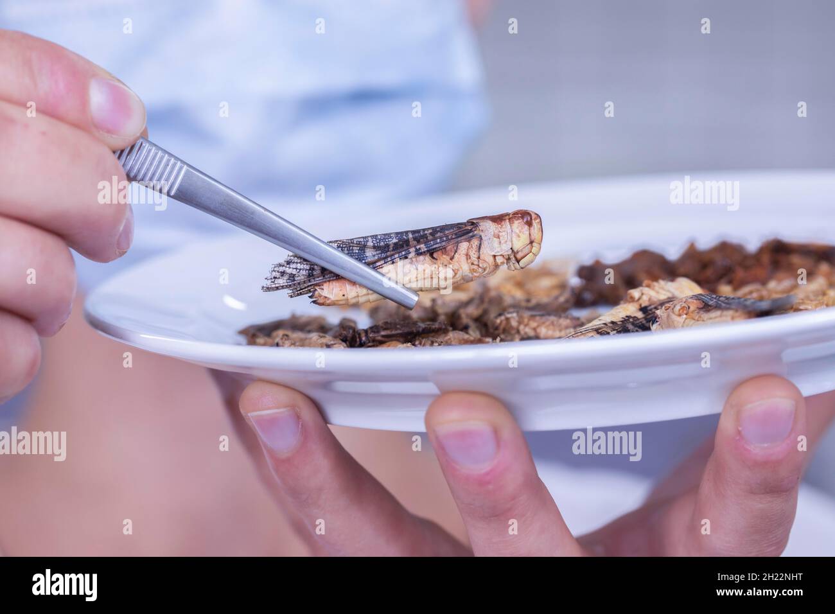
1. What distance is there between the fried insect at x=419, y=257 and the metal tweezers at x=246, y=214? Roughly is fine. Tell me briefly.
About 4 cm.
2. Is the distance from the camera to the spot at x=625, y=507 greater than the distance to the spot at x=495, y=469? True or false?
True.
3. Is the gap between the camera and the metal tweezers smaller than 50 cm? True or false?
True.
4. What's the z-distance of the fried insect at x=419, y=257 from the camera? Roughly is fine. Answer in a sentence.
The camera is 20 cm from the fried insect at x=419, y=257.
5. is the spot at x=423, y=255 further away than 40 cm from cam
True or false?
False.
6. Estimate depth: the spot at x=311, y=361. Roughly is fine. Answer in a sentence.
It's roughly 18 cm from the lens.
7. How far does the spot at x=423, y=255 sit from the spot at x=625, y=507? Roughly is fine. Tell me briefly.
Just about 12 cm.
